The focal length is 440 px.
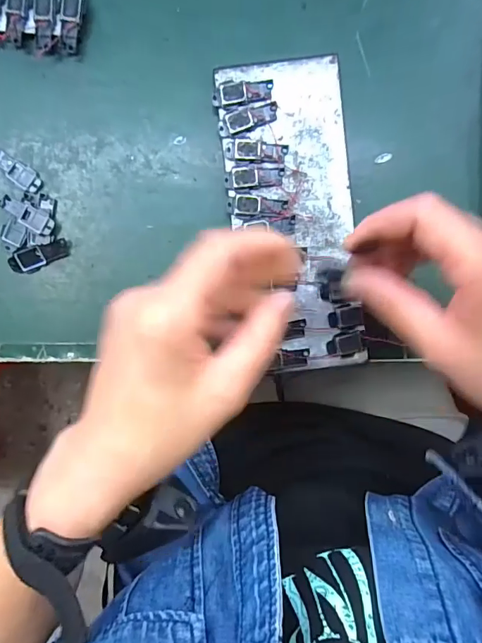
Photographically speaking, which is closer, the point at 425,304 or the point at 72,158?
the point at 425,304

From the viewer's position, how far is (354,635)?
0.19m

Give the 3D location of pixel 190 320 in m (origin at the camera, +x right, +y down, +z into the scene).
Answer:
(-0.021, 0.000, 0.184)

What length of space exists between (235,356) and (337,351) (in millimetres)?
114

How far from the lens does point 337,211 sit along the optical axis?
0.29 metres

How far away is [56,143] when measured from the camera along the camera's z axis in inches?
11.68

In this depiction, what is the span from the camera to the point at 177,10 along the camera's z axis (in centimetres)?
29.3

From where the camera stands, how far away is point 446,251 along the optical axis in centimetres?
19.5

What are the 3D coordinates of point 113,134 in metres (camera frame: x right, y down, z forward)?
(-0.086, -0.126, 0.297)

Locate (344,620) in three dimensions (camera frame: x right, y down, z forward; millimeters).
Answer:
(45, 131, 193)

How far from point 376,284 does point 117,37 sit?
0.782 ft

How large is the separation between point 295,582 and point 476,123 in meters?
0.31

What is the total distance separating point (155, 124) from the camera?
0.30 metres

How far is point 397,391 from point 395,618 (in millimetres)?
242

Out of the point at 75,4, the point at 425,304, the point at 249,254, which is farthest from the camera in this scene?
the point at 75,4

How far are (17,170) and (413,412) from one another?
0.38 m

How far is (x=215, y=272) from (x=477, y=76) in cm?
24.3

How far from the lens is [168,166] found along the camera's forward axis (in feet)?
0.98

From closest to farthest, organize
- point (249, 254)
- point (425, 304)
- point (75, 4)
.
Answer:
point (249, 254) → point (425, 304) → point (75, 4)

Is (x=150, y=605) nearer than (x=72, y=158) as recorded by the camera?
Yes

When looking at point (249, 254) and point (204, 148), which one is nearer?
point (249, 254)

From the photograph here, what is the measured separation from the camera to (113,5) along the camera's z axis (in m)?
0.29

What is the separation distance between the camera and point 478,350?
0.20 metres
